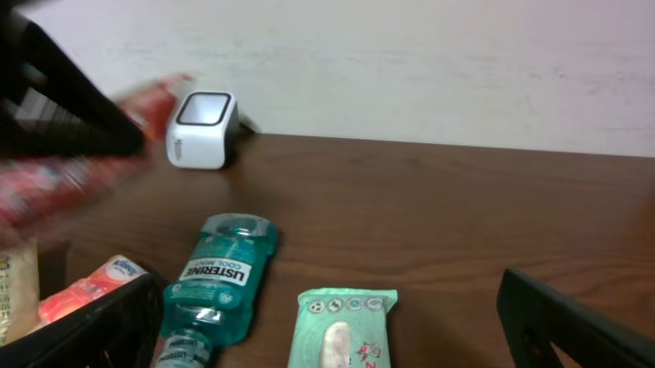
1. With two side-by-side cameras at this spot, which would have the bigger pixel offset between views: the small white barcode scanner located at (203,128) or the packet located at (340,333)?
the packet
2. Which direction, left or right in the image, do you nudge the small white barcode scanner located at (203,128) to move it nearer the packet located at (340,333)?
right
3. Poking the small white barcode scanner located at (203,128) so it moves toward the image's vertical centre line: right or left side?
left
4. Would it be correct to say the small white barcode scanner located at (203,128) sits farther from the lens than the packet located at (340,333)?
yes
